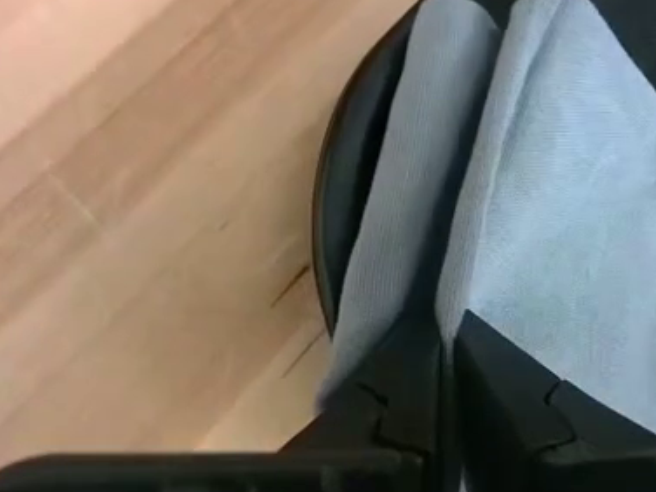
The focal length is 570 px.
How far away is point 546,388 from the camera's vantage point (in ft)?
0.23

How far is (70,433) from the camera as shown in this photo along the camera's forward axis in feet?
0.42

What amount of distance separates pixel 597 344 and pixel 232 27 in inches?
4.90

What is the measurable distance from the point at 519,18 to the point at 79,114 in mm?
107

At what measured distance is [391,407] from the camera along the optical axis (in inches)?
2.64

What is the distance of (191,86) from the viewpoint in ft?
0.48

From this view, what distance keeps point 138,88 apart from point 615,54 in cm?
12.1

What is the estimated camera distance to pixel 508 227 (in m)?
0.13

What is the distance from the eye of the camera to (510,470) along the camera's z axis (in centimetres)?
6.7

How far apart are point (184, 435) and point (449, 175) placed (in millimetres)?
83

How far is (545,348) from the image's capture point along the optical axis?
0.443 ft

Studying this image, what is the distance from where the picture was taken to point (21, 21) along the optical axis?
0.14 meters

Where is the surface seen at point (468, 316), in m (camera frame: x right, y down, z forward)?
(0.025, 0.013, 0.099)

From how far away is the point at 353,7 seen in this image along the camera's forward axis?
0.15 metres

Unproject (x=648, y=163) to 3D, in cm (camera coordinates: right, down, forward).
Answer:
(9.0, -2.3, 14.9)

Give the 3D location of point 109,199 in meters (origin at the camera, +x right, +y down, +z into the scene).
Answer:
(-0.050, -0.011, 0.140)

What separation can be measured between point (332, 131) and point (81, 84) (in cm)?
6.1

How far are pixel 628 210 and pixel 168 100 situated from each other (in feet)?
0.40
